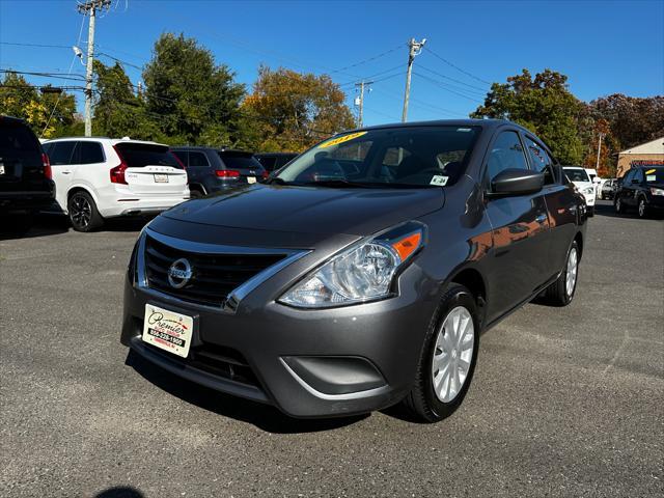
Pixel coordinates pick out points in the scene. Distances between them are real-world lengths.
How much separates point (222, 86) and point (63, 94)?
17569mm

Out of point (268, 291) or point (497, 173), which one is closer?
point (268, 291)

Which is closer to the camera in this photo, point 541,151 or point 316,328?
point 316,328

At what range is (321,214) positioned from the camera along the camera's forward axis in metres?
2.55

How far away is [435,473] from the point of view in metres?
2.27

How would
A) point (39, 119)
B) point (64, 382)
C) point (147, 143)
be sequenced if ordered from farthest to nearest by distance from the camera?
point (39, 119) > point (147, 143) > point (64, 382)

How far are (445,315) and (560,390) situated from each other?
115cm

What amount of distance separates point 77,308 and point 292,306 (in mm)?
3130

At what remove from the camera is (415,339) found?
2334 mm

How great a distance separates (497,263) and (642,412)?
3.59 feet

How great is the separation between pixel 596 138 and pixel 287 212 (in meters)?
86.5

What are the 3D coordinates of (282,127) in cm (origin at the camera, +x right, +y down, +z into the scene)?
(-534, -1320, 5816)

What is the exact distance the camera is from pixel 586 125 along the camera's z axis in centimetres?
7125

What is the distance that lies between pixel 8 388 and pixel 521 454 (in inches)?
107

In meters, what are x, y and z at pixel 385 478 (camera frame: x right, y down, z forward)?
(0.22, 0.95, 2.22)

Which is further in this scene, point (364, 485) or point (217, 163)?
point (217, 163)

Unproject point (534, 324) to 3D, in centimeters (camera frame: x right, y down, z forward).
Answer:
(169, 63, 447)

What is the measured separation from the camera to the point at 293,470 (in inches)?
89.5

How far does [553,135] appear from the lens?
4791 cm

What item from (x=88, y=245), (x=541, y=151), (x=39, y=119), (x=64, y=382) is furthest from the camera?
(x=39, y=119)

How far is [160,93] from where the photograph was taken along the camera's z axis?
1487 inches

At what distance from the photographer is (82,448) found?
241cm

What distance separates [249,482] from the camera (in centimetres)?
218
